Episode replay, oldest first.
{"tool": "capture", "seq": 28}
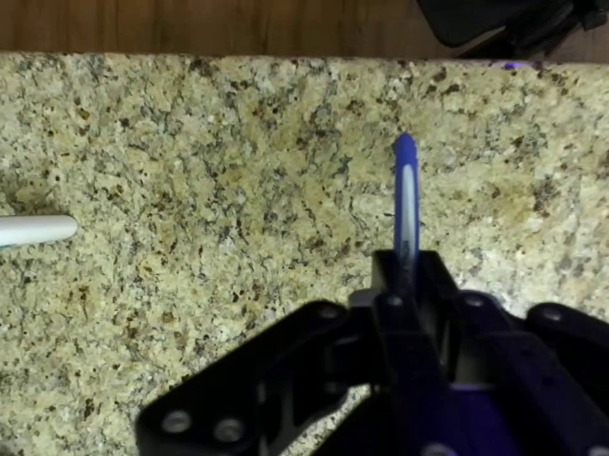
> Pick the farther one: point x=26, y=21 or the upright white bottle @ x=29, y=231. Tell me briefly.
point x=26, y=21
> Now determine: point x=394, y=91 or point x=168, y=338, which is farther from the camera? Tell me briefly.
Point x=168, y=338 lies farther out.
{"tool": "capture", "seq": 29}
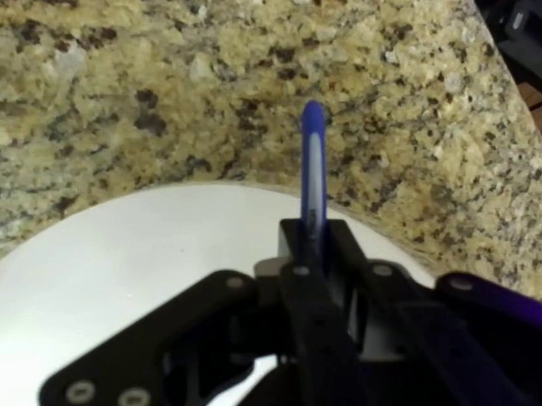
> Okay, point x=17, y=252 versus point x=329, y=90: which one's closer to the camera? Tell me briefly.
Point x=17, y=252 is nearer the lens.
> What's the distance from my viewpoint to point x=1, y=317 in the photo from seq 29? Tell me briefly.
About 17.3 cm from the camera.
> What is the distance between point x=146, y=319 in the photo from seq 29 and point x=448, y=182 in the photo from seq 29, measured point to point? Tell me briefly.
Roughly 20.7 cm.
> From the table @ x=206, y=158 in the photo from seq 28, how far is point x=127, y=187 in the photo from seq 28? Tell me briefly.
Best guess: 7.2 cm.
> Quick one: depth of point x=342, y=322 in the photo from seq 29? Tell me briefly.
That's 10.0 cm.
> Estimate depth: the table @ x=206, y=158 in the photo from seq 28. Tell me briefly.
The table @ x=206, y=158 in the photo from seq 28 sits about 36.3 cm away.
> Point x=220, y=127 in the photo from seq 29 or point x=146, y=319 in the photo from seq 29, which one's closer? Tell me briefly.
Point x=146, y=319 in the photo from seq 29 is nearer the lens.
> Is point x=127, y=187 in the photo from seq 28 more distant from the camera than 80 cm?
No.
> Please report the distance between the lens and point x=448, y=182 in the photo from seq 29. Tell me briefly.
About 26.5 cm from the camera.
